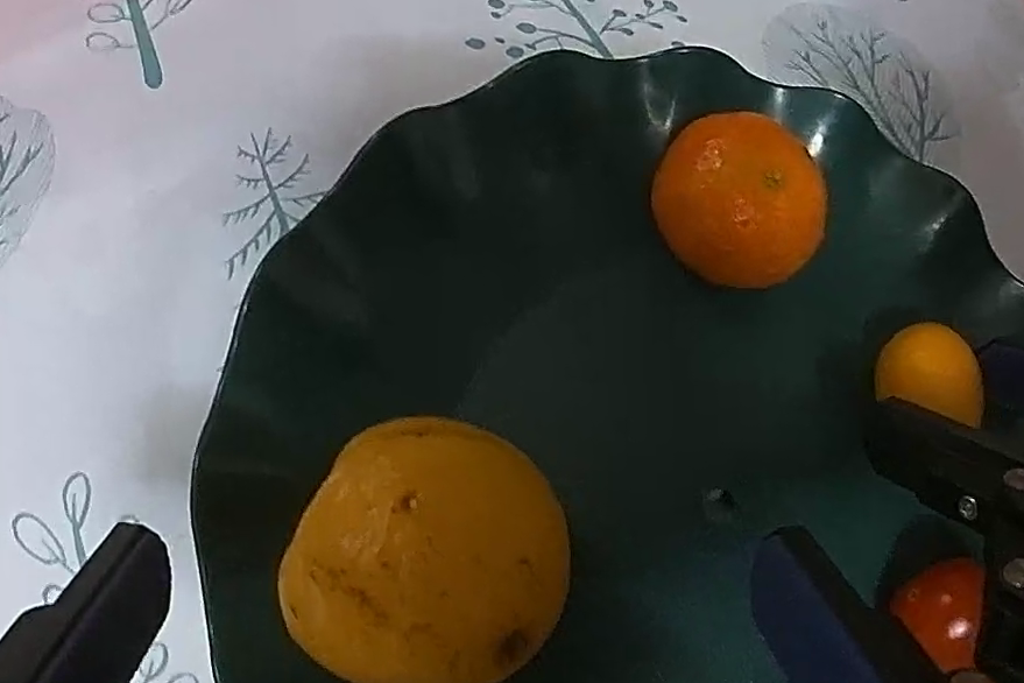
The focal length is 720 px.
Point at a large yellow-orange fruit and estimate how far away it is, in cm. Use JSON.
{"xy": [421, 582], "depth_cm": 10.9}
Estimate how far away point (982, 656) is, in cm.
7.7
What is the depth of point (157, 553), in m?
0.104
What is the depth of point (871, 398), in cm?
17.2
